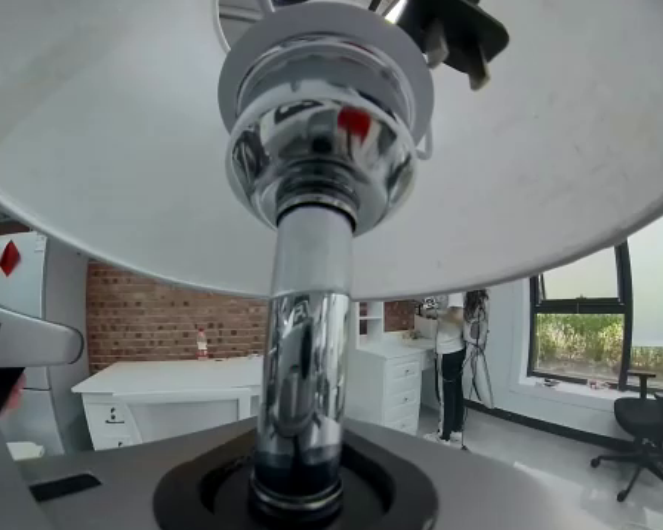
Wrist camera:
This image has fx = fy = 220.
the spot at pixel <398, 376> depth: 1.47 meters.
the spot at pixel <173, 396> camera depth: 0.47 meters.
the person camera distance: 1.35 meters.
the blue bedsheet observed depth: Not in the image.
